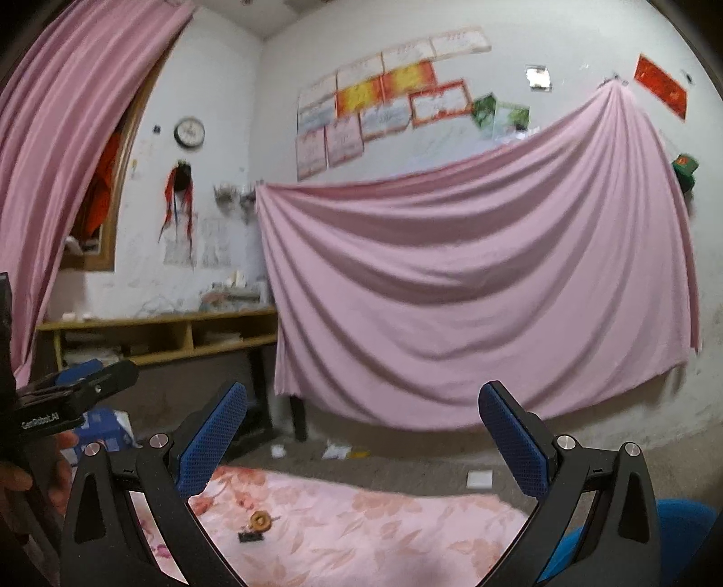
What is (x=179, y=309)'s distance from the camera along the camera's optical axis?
113.2 cm

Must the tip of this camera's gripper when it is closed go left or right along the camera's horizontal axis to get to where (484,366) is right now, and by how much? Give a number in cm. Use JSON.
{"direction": "right", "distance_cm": 41.7}

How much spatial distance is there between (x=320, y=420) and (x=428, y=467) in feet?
1.908

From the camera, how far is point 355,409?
1039mm

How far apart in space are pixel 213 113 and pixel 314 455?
2.017 metres

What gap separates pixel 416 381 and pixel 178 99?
1.918m

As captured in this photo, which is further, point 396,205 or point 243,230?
point 243,230

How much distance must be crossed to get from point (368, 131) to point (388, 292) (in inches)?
29.80

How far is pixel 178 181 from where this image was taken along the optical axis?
3.609 feet

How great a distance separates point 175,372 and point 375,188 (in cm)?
122.0

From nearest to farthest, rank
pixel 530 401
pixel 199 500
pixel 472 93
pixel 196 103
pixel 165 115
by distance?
pixel 199 500 < pixel 530 401 < pixel 472 93 < pixel 165 115 < pixel 196 103

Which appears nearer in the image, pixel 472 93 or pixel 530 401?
pixel 530 401

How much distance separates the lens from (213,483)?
26.5 cm

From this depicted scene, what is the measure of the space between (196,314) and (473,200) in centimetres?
106.7

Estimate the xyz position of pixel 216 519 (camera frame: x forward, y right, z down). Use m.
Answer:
(0.201, -0.154, 0.236)

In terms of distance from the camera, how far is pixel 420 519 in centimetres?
20.0

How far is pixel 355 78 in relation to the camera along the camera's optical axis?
1132 mm

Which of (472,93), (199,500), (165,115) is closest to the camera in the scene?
(199,500)

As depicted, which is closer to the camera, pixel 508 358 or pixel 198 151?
pixel 508 358

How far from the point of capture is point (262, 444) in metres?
1.257

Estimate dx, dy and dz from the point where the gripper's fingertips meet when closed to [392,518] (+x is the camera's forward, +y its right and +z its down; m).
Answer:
(0.082, 0.032, 0.177)

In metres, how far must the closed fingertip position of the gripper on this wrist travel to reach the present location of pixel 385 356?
0.885

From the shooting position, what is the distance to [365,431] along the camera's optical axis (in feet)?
3.820

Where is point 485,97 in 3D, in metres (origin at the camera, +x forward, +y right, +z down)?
(0.828, 0.526, -0.845)

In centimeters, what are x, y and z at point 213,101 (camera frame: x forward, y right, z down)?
(124.1, -92.1, -127.1)

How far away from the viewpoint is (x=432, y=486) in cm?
83.5

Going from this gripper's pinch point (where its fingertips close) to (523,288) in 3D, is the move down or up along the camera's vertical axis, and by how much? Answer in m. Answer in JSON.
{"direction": "up", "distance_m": 0.080}
